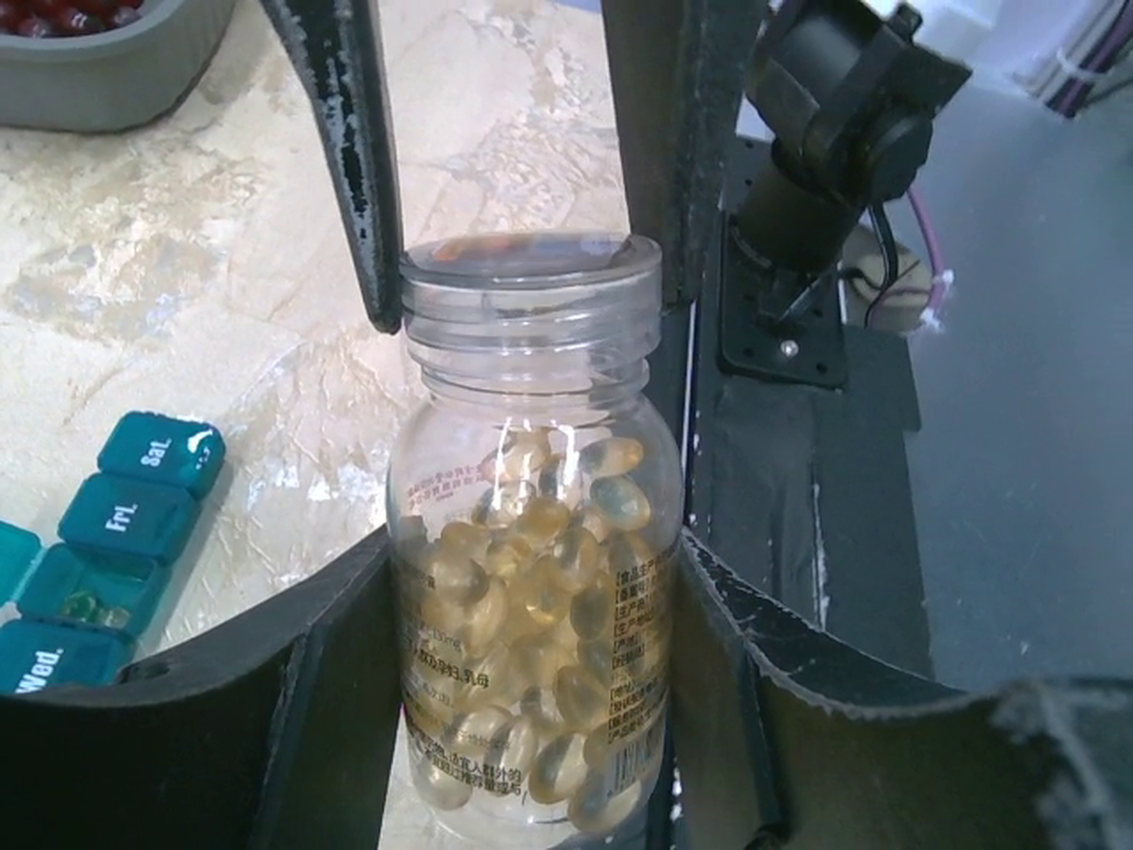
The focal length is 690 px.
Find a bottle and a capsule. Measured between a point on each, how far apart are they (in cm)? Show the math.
Bottle: pixel (537, 486), depth ≈ 9.8 cm
Capsule: pixel (560, 765), depth ≈ 11.2 cm
Offset across the image ≈ 4.7 cm
Depth offset = 11.2 − 9.8 = 1.4 cm
Total distance = √(offset across the image² + depth offset²) = √(4.7² + 1.4²) = 4.9 cm
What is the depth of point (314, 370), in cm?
32.9
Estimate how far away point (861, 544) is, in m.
0.322
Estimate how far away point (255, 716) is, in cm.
7.1
